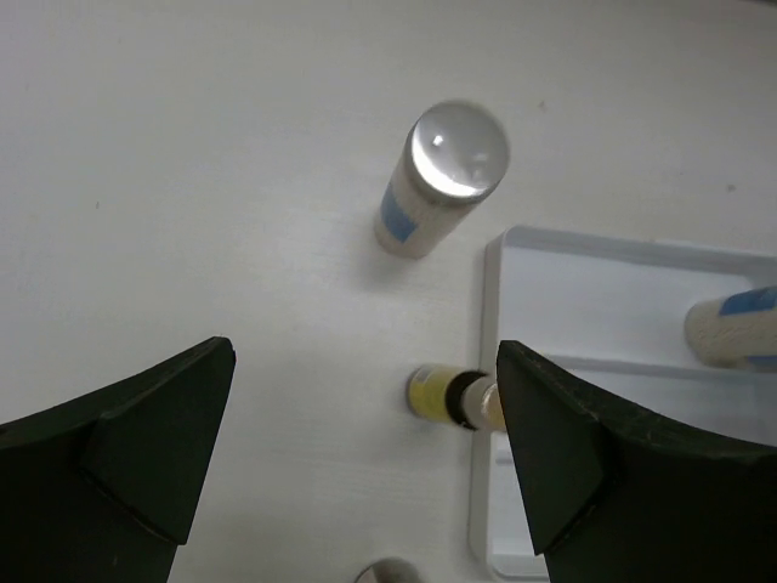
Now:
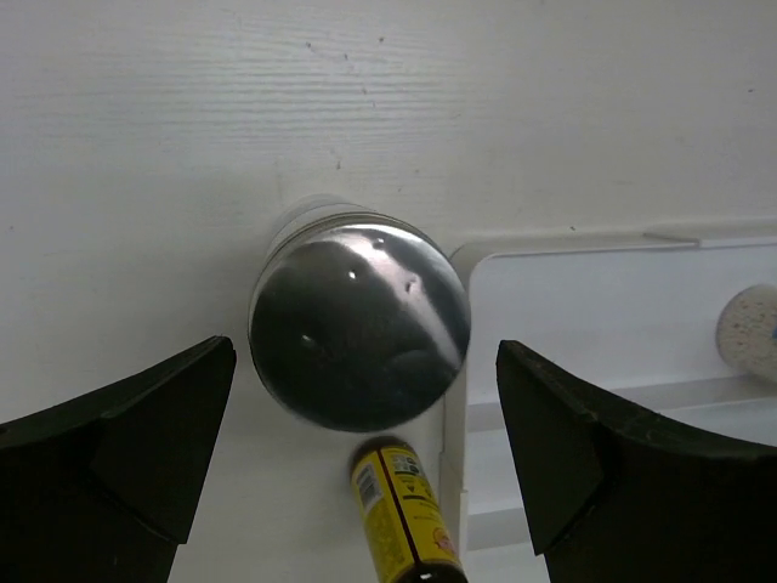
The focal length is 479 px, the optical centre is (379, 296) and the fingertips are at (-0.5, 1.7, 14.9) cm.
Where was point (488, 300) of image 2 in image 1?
[512, 281]
